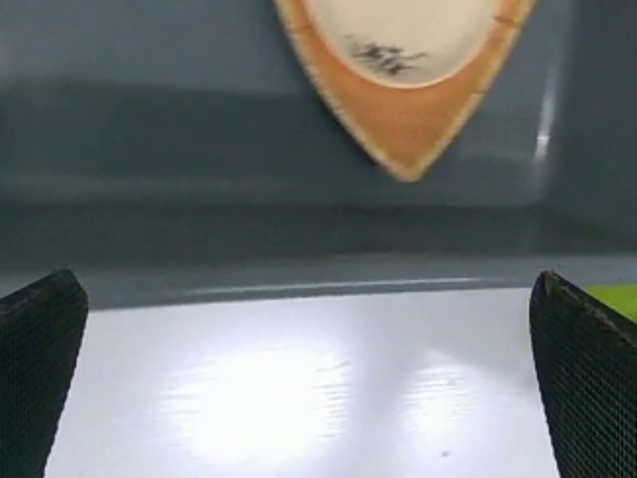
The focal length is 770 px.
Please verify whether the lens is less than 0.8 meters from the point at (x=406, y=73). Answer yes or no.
Yes
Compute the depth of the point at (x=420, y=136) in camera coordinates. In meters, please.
Around 0.484 meters
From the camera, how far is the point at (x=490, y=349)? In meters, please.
Around 0.629 meters
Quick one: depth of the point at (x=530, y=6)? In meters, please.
Around 0.566 meters
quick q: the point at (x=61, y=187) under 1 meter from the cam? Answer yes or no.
Yes
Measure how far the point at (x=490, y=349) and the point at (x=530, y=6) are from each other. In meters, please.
Around 0.272 meters
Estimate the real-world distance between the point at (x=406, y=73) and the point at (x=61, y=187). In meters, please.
Around 0.226 meters
